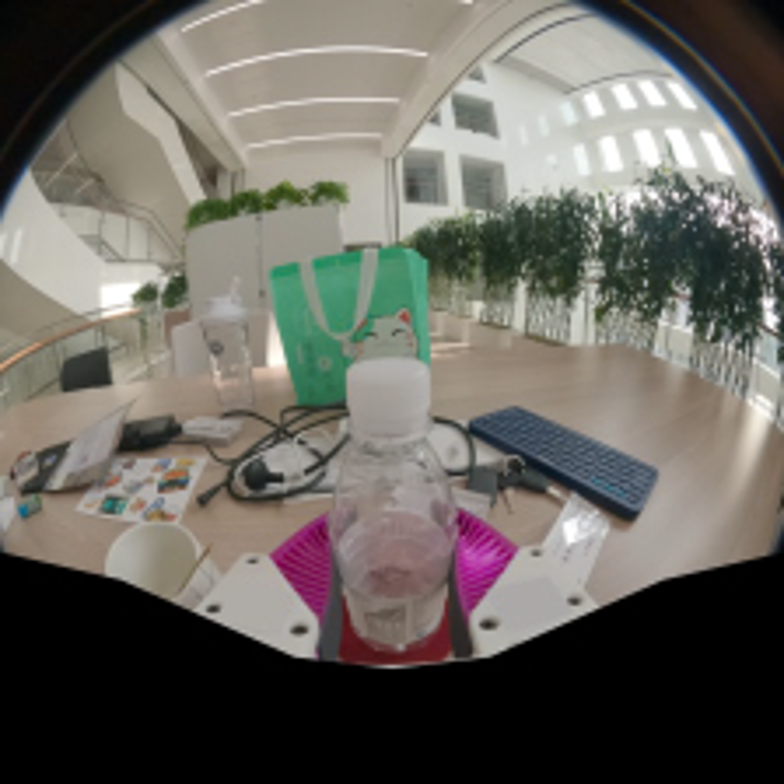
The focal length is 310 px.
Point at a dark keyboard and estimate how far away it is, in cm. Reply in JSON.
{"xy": [603, 474], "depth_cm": 27.6}
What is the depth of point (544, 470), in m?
0.312
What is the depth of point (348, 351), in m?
0.474
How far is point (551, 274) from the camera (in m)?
2.287
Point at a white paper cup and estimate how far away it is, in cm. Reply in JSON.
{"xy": [176, 547], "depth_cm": 14.5}
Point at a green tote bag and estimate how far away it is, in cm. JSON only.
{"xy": [337, 313], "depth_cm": 45.6}
